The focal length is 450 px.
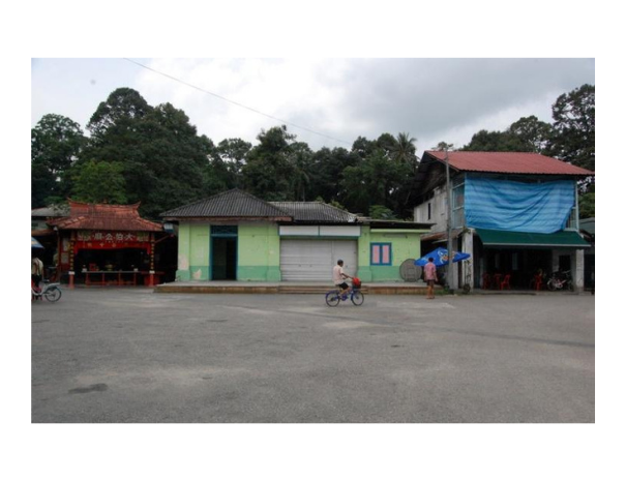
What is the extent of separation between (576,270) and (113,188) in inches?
1085

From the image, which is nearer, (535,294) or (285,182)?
(535,294)

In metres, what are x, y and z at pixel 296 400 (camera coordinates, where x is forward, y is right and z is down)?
(4.69, -0.17, 1.66)

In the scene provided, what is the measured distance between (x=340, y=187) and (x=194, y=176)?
14.2 m

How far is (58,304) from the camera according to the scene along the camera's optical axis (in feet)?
44.1

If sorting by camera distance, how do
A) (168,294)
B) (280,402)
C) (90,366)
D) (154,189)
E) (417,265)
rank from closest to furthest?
(280,402), (90,366), (168,294), (417,265), (154,189)

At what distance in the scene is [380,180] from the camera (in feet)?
126

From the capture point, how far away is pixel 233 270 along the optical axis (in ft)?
76.4

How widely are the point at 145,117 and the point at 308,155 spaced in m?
15.3

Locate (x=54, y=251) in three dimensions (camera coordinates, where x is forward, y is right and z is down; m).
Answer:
(27.03, -15.43, 0.68)

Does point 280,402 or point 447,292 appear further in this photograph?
point 447,292

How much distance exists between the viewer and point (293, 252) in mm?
21625

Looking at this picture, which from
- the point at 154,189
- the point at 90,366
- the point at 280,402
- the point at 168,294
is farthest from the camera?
the point at 154,189

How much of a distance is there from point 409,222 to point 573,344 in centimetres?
1357

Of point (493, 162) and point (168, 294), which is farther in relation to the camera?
point (493, 162)

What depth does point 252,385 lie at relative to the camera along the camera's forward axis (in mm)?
5273

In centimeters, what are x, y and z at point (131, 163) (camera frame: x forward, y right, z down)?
(3341, -1335, -565)

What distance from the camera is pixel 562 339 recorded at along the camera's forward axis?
27.7 ft

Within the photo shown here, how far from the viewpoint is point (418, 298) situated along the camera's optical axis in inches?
659

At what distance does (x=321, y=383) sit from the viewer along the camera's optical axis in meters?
5.35

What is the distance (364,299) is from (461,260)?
6357 millimetres

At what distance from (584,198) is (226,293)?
23.4 m

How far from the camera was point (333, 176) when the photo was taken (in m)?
44.3
